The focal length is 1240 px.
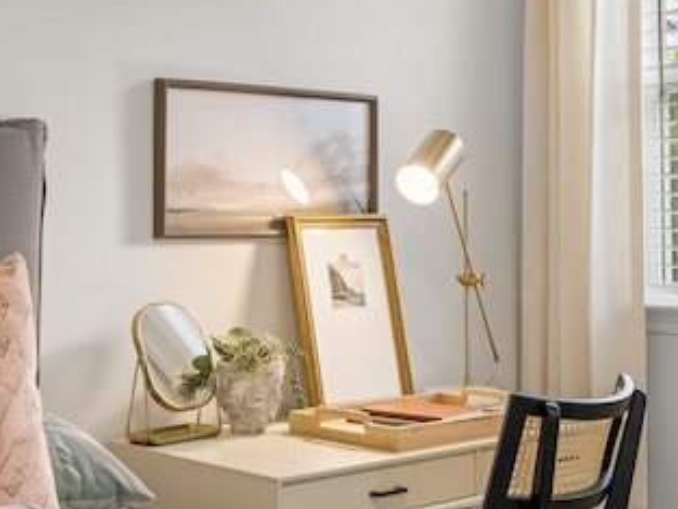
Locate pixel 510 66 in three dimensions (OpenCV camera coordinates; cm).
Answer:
(49, -55, 363)

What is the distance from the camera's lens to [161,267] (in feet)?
9.12

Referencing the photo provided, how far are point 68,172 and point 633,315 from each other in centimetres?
157

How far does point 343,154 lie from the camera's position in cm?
316

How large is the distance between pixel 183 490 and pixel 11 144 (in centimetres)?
78

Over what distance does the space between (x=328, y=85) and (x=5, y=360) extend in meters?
1.62

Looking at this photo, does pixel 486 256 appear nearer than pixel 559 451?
No

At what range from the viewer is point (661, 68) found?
137 inches

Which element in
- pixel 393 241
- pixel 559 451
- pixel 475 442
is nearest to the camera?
pixel 559 451

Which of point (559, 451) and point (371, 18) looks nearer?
point (559, 451)

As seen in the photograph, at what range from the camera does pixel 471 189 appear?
11.5 ft

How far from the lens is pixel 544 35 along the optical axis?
3506mm

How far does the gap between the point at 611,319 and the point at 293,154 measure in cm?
99

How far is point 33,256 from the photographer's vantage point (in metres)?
2.37

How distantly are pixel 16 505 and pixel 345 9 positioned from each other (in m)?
1.95

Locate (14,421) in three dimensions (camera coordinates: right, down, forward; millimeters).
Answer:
(-430, 221, 1619)

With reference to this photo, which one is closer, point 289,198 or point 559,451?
point 559,451

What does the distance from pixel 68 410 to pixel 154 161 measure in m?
0.58

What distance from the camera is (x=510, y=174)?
11.9 feet

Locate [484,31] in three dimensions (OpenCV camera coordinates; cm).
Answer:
(41, -63, 355)

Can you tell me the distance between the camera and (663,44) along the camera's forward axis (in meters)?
3.47

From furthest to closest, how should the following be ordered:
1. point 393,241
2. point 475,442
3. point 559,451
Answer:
point 393,241
point 475,442
point 559,451

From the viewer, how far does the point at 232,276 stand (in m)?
2.92
